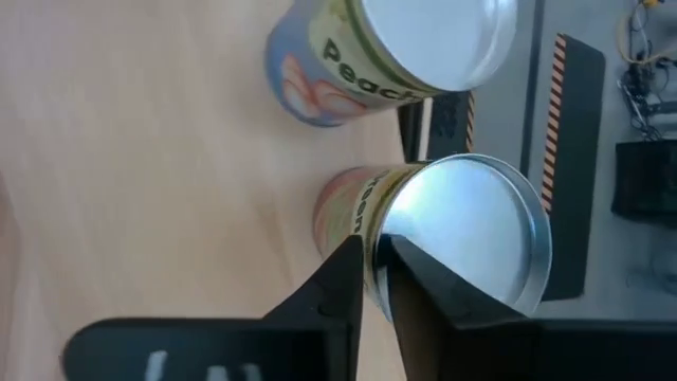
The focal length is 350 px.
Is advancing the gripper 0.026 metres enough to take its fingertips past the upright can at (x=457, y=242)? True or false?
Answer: true
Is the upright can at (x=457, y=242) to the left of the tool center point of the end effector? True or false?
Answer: false
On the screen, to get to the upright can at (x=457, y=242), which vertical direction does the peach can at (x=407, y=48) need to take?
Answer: down
